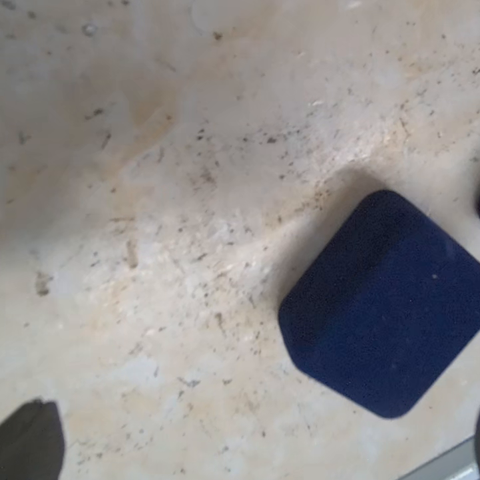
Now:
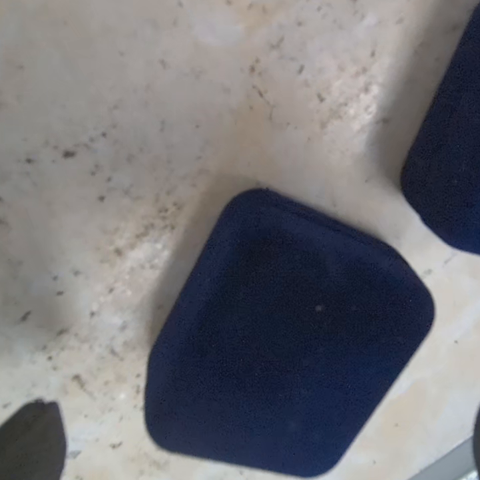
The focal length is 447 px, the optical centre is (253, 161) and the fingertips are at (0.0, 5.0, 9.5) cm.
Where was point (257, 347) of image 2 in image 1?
[387, 297]
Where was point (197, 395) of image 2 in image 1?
[339, 327]
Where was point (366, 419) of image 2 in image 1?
[432, 382]
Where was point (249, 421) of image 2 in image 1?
[365, 356]
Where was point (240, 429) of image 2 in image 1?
[357, 361]
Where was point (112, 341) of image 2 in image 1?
[253, 290]
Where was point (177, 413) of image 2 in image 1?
[320, 341]
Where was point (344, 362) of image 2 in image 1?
[438, 321]
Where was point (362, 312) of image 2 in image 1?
[457, 287]
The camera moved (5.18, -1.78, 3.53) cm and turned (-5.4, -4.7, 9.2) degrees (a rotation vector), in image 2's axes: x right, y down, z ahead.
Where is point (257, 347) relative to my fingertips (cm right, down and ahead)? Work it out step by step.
Same point in image 1: (387, 297)
Lens distortion: small
Without the rotation = (387, 297) rotated by (5.4, 4.7, -9.2) degrees = (442, 230)
Parallax in x = 442 − 257 = 185 px
Pixels from centre = 442 − 253 = 189 px
Depth = (focal length × move right − pixels from centre × move ahead) ÷ parallax = (447 × 5.18 − 189 × 3.53) ÷ 185 = (2315.46 − 667.17) ÷ 185 = 1648.29 ÷ 185 = 8.9 cm
Right of the camera ≈ 0.1 cm
Down from the camera ≈ 3.5 cm
From the fingertips = (right, down, depth) − fingertips = (0.1, 3.5, 8.9) − (0.0, 5.0, 9.5) = (0.1, -1.5, -0.6) cm
Is that point where the fingertips would close? maybe
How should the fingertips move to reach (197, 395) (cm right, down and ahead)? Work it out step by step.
Same point in image 1: (339, 327)
Lens distortion: small
Without the rotation = (339, 327) rotated by (5.4, 4.7, -9.2) degrees = (397, 265)
Parallax in x = 397 − 197 = 200 px
Pixels from centre = 397 − 253 = 144 px
Depth = (focal length × move right − pixels from centre × move ahead) ÷ parallax = (447 × 5.18 − 144 × 3.53) ÷ 200 = (2315.46 − 508.32) ÷ 200 = 1807.14 ÷ 200 = 9.0 cm
Right of the camera ≈ -1.2 cm
Down from the camera ≈ 4.4 cm
From the fingertips = (right, down, depth) − fingertips = (-1.2, 4.4, 9.0) − (0.0, 5.0, 9.5) = (-1.2, -0.6, -0.5) cm
Is that point where the fingertips would close? yes
